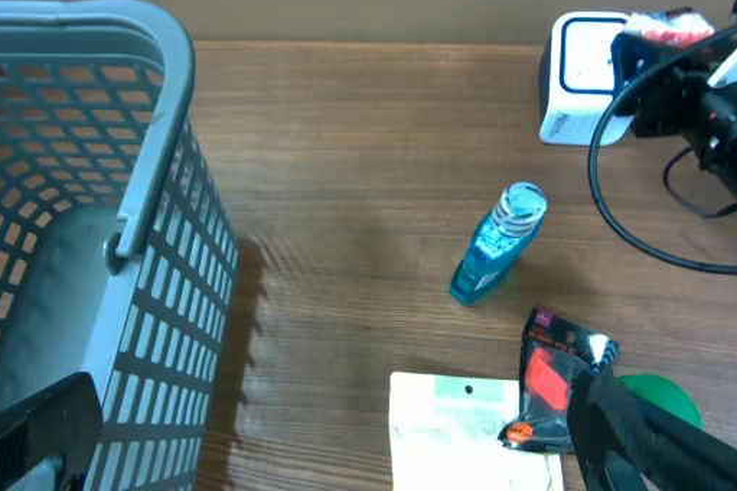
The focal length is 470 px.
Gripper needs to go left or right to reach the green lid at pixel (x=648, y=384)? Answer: Right, I think.
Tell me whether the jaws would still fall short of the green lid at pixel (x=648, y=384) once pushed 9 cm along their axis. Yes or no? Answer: Yes.
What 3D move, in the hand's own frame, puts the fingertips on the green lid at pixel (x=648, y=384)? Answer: Move 23.9 cm right, 18.9 cm down and 19.7 cm forward.
